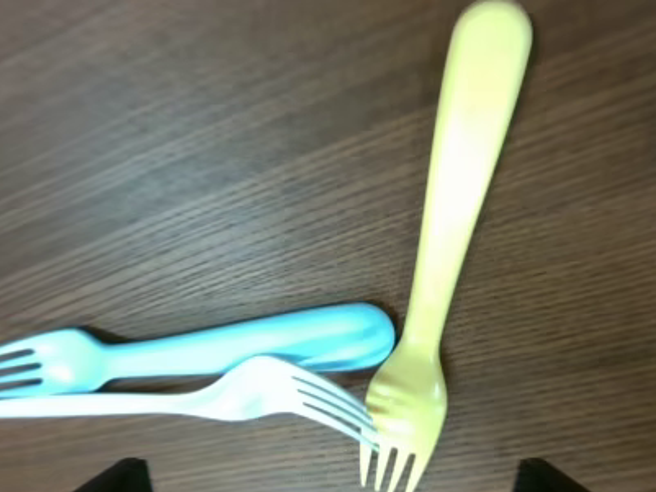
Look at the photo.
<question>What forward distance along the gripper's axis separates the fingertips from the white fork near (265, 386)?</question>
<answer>0.076 metres</answer>
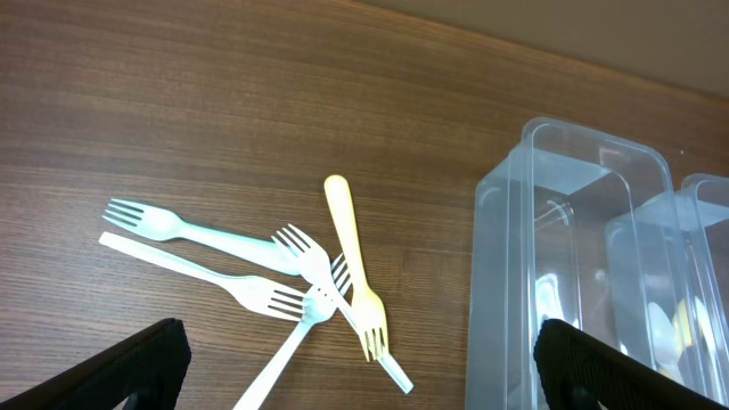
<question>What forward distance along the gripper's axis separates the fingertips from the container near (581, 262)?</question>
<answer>0.236 metres</answer>
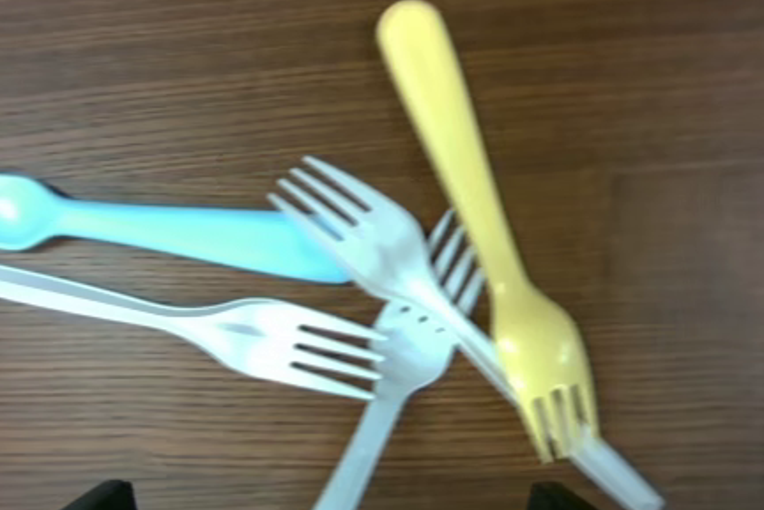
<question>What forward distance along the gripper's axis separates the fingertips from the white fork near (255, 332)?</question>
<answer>0.097 metres</answer>
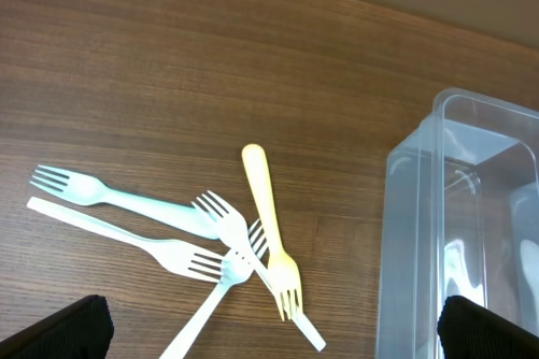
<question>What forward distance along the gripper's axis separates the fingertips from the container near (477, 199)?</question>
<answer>0.260 metres</answer>
